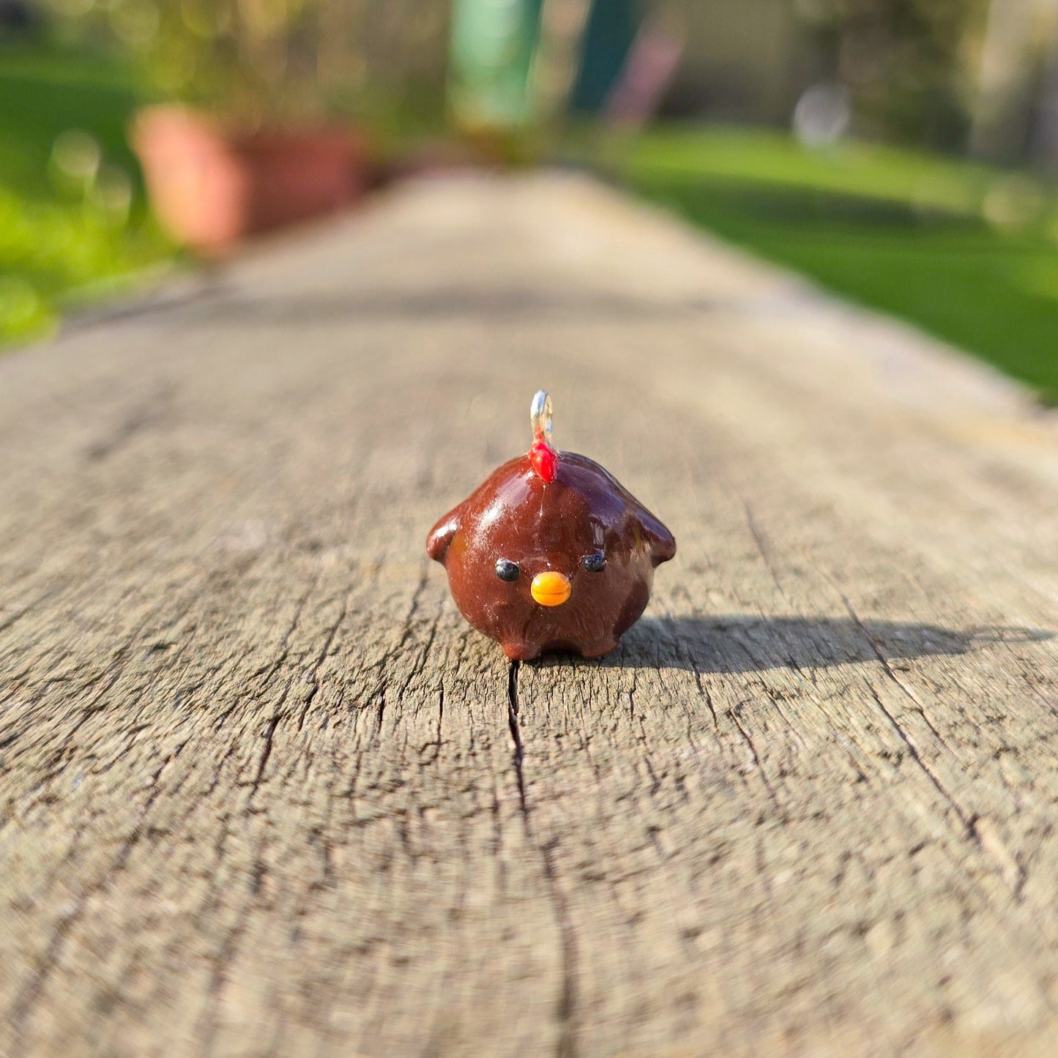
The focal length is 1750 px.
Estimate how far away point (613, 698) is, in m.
0.920
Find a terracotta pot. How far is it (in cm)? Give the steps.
Pixel: (241, 176)
Edges: (144, 171), (366, 180)
Apparent size = sqrt((366 - 144)^2 + (180 - 171)^2) = 222 px
Physical size ≈ 30.0 cm
Depth = focal length * physical size / apparent size = 1750 * 30.0 / 222 = 236.5 cm
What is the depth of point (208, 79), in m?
2.439
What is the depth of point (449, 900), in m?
0.834
